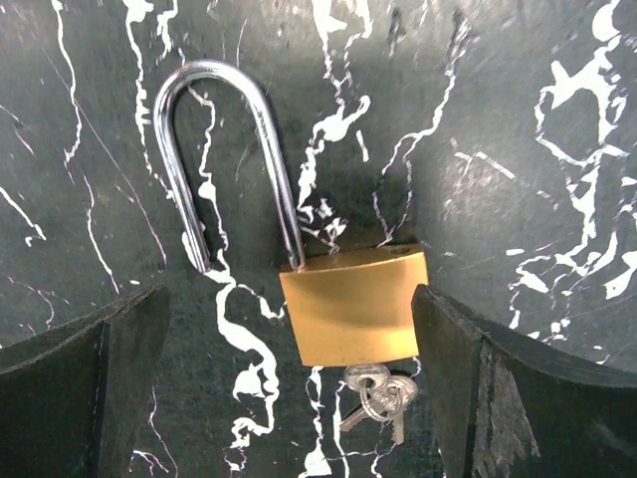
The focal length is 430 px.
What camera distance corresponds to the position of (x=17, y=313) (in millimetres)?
204

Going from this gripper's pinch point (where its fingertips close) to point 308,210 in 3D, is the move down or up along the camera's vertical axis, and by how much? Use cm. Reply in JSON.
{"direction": "up", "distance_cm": 3.0}

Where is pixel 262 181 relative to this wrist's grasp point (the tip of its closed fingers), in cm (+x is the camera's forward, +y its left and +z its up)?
(2.1, 1.2, 4.2)

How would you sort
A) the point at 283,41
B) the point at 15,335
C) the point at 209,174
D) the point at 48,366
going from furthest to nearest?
the point at 15,335, the point at 209,174, the point at 283,41, the point at 48,366

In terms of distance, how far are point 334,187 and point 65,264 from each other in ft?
0.415

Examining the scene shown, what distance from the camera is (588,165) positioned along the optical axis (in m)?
0.158

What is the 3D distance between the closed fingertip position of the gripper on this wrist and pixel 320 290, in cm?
2.2

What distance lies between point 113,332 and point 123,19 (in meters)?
0.112

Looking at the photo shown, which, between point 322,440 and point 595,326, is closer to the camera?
point 595,326

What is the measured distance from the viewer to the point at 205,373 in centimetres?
20.9

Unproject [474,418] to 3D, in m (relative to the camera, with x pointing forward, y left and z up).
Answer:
(0.096, -0.035, -0.040)

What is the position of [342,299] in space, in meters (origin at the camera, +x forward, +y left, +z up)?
(0.168, -0.009, -0.023)

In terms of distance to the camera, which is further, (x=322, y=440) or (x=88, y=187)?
(x=322, y=440)

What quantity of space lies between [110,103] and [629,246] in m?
0.208

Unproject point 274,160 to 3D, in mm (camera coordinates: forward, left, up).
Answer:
(164, 17, 29)

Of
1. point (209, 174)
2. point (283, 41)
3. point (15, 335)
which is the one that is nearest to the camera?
point (283, 41)

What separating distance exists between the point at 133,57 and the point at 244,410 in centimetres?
16.7

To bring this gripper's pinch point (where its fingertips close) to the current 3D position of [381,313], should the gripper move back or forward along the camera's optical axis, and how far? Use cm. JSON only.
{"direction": "forward", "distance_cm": 2.0}

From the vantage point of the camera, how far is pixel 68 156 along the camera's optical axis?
0.563 ft

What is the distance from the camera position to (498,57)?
0.482ft

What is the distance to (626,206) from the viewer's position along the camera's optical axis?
0.534 ft

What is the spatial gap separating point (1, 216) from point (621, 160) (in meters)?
0.250

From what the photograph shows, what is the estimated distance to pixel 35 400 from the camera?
0.233 feet

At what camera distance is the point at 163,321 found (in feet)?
0.452

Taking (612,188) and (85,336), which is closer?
(85,336)

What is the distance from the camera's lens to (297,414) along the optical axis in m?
0.215

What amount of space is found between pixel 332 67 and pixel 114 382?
0.120 metres
